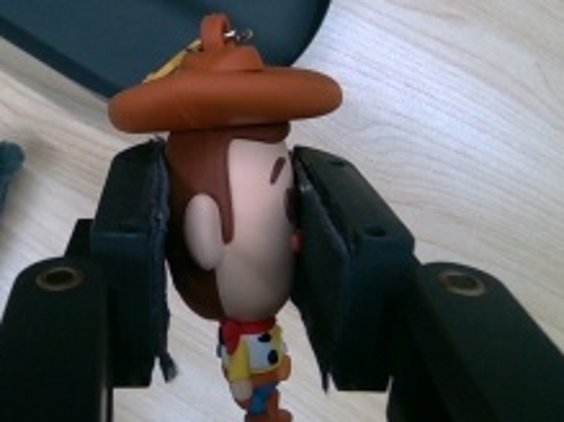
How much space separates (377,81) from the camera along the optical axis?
299 mm

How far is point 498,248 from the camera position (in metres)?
0.315

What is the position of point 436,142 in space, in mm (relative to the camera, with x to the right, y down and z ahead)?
(78, -36, 306)

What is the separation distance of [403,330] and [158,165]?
0.157 ft

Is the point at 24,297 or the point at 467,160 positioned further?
the point at 467,160

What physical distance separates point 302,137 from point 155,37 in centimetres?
9.1

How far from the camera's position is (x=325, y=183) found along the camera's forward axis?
94mm

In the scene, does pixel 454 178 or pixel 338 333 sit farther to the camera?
pixel 454 178

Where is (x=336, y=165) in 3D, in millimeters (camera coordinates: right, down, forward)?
(9, -8, 103)

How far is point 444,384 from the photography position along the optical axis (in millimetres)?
67

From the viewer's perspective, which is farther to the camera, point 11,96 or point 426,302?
point 11,96

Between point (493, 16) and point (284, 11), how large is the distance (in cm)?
11.0

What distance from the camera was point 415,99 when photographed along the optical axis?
30.3 centimetres

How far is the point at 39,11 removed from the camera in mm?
262

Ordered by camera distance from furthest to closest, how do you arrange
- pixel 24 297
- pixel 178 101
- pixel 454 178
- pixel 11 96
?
pixel 454 178 > pixel 11 96 > pixel 178 101 > pixel 24 297

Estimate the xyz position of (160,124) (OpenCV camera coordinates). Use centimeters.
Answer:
(-2.0, -1.5, 9.2)

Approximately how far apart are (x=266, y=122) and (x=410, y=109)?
0.223 m

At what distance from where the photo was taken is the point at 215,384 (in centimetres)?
29.0

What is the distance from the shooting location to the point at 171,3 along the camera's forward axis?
0.274 metres

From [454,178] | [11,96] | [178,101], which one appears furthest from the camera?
[454,178]

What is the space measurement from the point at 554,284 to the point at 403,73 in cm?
13.5

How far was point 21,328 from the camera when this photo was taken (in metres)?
0.061

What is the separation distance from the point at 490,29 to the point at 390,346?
26.8 cm
